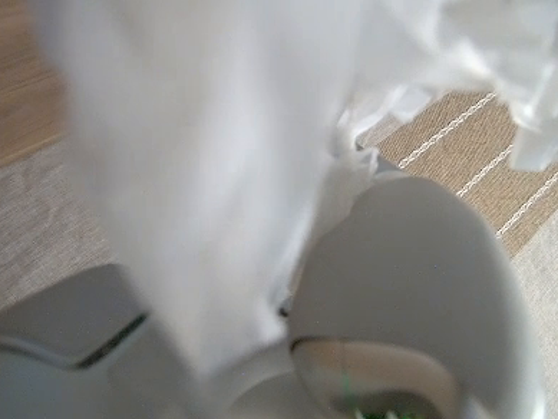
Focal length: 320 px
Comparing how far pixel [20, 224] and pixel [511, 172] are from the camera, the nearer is pixel [20, 224].
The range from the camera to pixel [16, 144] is 41.7 cm.
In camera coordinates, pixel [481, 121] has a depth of 61.6 cm.
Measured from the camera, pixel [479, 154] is 59.8 cm away.
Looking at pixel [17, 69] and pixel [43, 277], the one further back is pixel [43, 277].
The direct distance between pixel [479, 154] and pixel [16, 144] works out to 72.3 cm.
